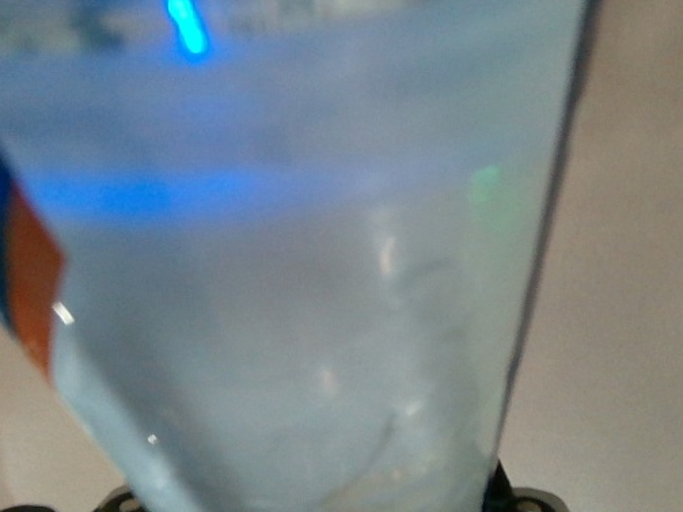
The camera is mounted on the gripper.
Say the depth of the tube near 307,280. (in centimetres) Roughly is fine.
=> About 20 centimetres
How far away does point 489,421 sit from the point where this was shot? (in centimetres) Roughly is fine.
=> About 27 centimetres
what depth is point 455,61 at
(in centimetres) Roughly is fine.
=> About 18 centimetres
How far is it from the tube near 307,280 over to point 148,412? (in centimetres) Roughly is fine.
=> About 7 centimetres
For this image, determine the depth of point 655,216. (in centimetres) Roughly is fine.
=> About 20 centimetres
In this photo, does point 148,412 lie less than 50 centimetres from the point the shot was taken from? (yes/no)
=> Yes
